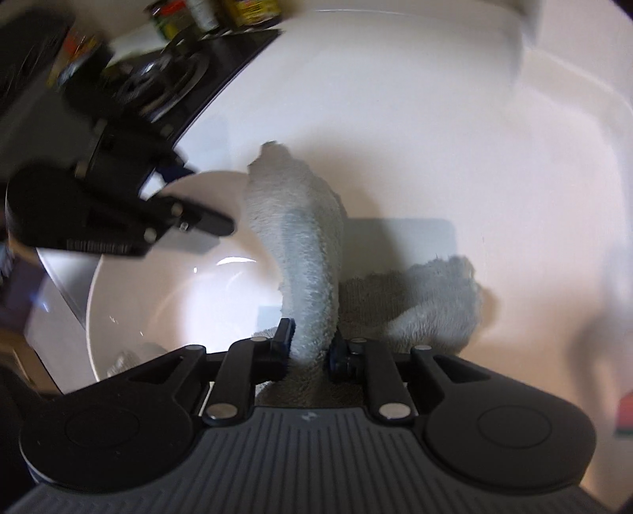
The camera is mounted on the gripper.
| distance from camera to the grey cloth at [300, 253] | 11.8 cm. |
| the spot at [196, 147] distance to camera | 29.6 cm. |
